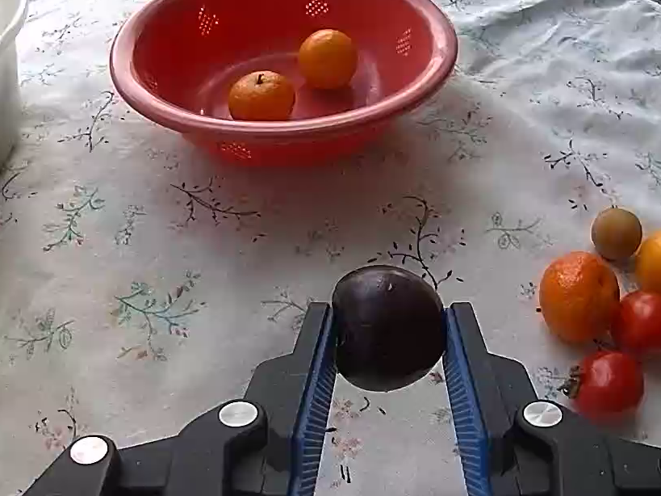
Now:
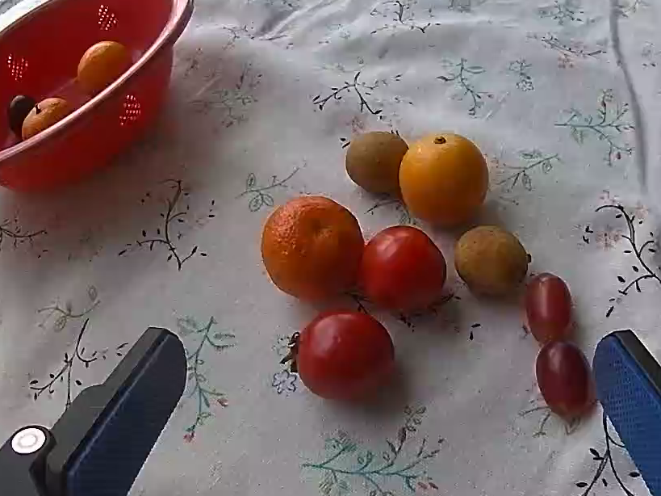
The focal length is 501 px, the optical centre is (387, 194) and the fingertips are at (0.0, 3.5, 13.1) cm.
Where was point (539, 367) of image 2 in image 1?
out of view
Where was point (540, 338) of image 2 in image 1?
out of view
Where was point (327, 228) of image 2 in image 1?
[607, 284]
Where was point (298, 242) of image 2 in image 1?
[589, 292]
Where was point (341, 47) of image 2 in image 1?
[553, 111]
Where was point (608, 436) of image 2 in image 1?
out of view
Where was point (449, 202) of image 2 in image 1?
out of view
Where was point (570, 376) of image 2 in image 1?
out of view
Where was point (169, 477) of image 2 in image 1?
[439, 489]
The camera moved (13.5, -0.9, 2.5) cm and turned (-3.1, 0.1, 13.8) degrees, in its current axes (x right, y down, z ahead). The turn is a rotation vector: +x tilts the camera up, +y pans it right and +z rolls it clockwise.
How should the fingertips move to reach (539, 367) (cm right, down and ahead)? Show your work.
Match in image 1: out of view, so can't triangulate
Depth ~ 17.6 cm
Right of the camera ~ 5.8 cm
Down from the camera ~ 6.6 cm
From the fingertips = (right, down, depth) - fingertips = (5.8, 6.6, 17.6) - (0.0, 3.5, 13.1) = (5.8, 3.1, 4.5) cm
If I closed now, would that point be between the fingertips? no
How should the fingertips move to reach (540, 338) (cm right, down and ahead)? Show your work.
Match in image 1: out of view, so can't triangulate
Depth ~ 18.7 cm
Right of the camera ~ 6.1 cm
Down from the camera ~ 5.7 cm
From the fingertips = (right, down, depth) - fingertips = (6.1, 5.7, 18.7) - (0.0, 3.5, 13.1) = (6.1, 2.2, 5.6) cm
If I closed now, would that point be between the fingertips? no
